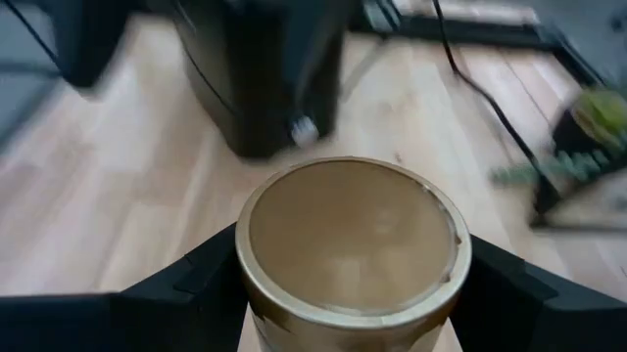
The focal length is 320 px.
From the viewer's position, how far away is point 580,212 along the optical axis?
12.93 inches

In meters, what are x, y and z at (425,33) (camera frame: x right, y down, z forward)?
(0.183, -0.240, 0.522)

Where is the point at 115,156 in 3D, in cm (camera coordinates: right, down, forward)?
(-20.2, -2.1, 31.8)

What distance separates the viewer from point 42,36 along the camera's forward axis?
0.442 m

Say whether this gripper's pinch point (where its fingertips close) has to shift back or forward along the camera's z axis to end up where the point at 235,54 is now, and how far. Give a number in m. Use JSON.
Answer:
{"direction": "forward", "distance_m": 0.139}

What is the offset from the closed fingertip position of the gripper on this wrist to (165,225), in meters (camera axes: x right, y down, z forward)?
(-0.142, 0.023, 0.167)

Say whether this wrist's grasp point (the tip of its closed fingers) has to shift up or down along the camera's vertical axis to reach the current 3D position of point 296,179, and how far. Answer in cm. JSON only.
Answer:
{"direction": "up", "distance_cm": 1.8}

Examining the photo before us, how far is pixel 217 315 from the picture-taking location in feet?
0.226

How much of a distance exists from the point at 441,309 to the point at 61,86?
18.76 inches

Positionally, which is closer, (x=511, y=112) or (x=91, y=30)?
(x=91, y=30)

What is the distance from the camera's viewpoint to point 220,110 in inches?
12.44

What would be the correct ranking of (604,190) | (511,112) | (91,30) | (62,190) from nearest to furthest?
(91,30) → (62,190) → (604,190) → (511,112)

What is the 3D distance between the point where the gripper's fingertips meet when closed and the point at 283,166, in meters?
0.229

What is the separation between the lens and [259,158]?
1.070ft

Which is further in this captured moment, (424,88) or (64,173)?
(424,88)

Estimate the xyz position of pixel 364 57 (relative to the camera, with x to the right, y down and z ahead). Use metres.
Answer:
(0.076, -0.185, 0.483)

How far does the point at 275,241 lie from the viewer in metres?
0.084

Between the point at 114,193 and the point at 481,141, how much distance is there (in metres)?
0.405

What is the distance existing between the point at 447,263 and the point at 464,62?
51.7cm

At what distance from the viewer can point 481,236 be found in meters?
0.300

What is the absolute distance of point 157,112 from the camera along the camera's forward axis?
0.365 meters

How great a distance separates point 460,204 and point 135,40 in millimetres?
486

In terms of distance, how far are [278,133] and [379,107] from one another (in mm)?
163

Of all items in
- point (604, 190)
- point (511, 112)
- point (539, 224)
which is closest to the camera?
point (539, 224)

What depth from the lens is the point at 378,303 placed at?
0.245ft

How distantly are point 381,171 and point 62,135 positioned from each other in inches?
14.60

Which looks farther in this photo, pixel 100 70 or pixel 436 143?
pixel 436 143
